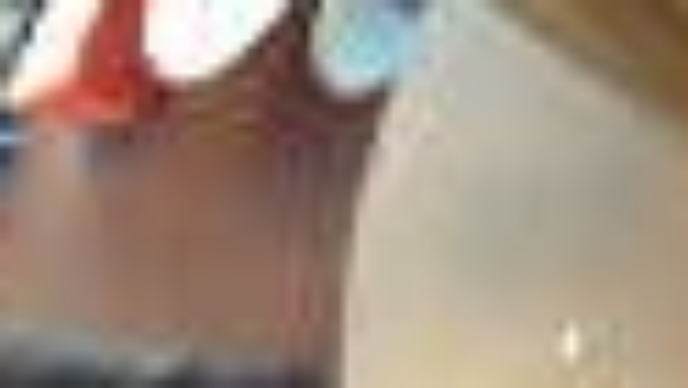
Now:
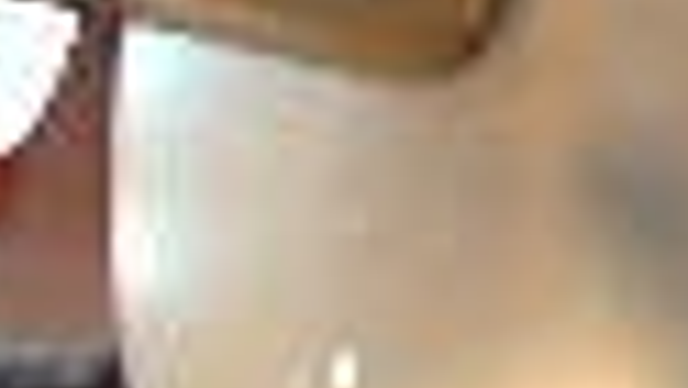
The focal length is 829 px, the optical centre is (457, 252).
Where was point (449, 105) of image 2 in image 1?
out of view
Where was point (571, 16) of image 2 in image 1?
out of view
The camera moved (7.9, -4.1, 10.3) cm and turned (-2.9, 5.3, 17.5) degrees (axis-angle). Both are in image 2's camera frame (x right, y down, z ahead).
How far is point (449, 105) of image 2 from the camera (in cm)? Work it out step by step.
Match in image 1: out of view, so can't triangulate
Depth by eye ≈ 34.2 cm
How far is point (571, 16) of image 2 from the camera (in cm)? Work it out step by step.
Match in image 1: out of view, so can't triangulate
Depth by eye ≈ 30.2 cm
